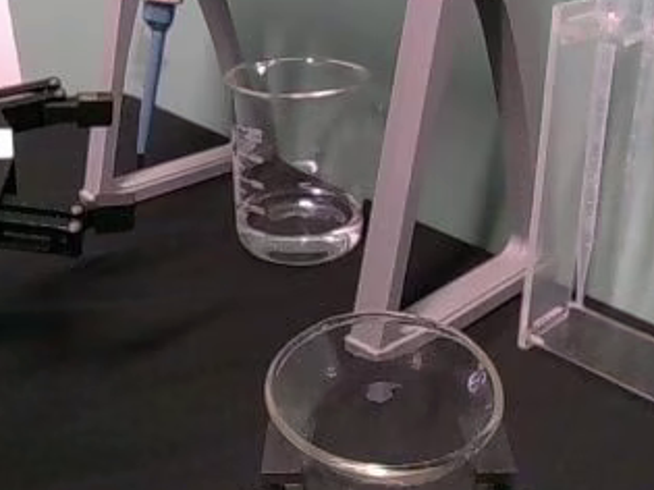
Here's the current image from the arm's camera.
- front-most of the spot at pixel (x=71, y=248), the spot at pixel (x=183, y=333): spot at pixel (x=71, y=248)
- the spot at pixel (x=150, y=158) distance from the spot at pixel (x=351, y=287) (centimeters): 27.4
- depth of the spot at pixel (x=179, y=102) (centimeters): 78.6
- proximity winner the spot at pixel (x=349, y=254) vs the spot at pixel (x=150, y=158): spot at pixel (x=349, y=254)
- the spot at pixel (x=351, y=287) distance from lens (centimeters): 50.6
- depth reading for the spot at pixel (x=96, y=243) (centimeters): 55.6
